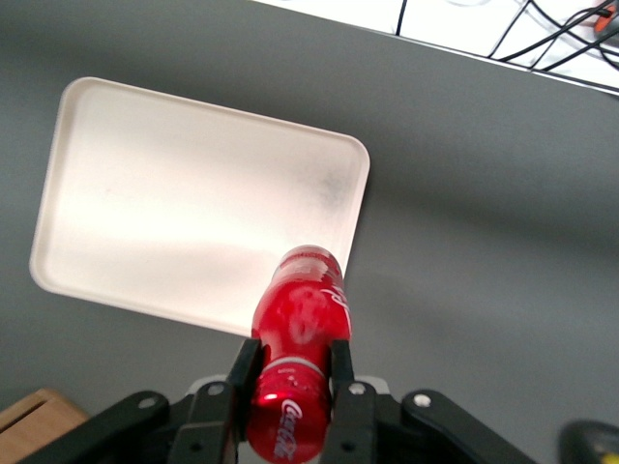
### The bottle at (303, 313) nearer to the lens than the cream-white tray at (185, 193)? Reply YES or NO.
YES

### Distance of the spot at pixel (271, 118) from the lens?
0.462m

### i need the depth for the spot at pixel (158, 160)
0.463m

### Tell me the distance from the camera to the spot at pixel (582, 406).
0.485m

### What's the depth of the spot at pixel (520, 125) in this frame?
0.470m

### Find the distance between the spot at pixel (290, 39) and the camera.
0.460m

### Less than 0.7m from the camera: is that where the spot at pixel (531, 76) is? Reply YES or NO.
YES

